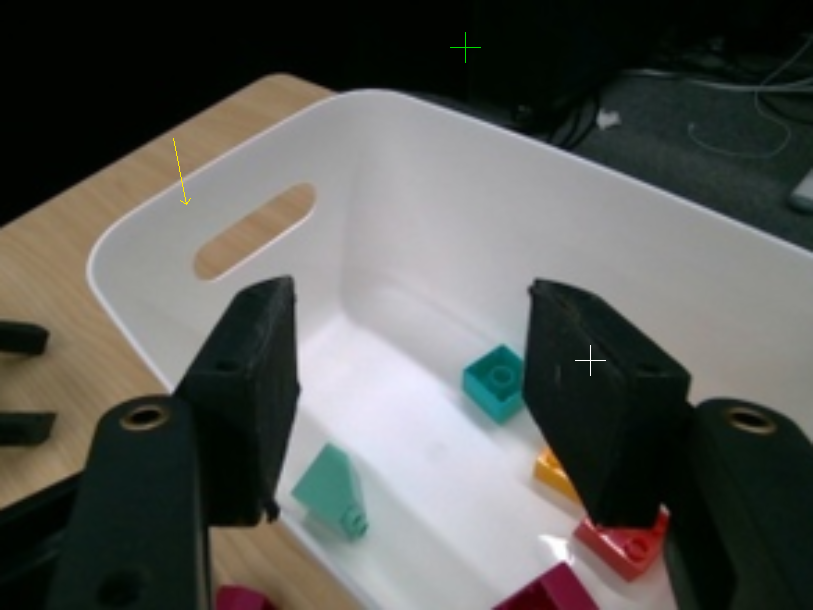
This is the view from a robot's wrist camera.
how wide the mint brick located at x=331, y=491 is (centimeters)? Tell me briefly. About 3.9 cm.
